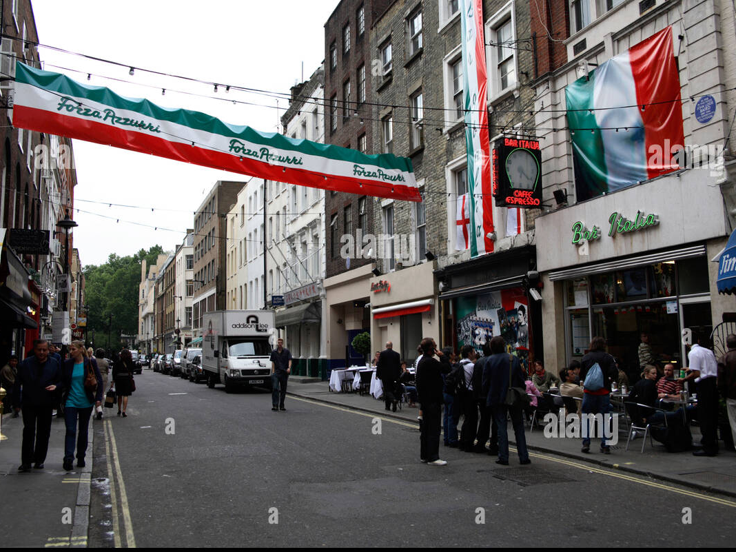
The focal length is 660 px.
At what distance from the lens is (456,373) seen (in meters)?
10.9

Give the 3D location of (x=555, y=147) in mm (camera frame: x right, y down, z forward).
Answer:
(4615, -3164, 16046)

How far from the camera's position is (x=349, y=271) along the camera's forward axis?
29173 millimetres

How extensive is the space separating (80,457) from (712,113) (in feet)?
38.8

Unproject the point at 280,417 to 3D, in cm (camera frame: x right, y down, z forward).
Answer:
(-208, 340, 1570)

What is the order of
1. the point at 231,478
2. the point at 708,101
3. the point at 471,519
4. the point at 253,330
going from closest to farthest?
the point at 471,519 < the point at 231,478 < the point at 708,101 < the point at 253,330

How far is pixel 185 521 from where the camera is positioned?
6.31 meters

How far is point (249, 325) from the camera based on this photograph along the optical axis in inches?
1051

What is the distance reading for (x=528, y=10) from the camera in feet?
56.7

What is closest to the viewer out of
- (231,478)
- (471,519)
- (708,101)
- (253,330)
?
(471,519)

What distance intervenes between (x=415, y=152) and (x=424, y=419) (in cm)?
1560

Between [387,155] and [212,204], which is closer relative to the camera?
[387,155]

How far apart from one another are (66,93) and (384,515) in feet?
31.7

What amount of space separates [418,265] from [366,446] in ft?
41.1

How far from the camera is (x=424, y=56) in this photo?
23.5 m

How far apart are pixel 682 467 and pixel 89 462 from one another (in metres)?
8.52

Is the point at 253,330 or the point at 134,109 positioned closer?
the point at 134,109

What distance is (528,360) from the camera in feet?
55.9

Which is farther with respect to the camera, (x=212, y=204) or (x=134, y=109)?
(x=212, y=204)

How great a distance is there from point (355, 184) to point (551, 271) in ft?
17.2

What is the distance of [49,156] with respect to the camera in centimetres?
3422

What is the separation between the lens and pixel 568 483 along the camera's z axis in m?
7.98

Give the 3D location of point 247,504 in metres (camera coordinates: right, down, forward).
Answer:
(-1.28, 2.42, 6.97)
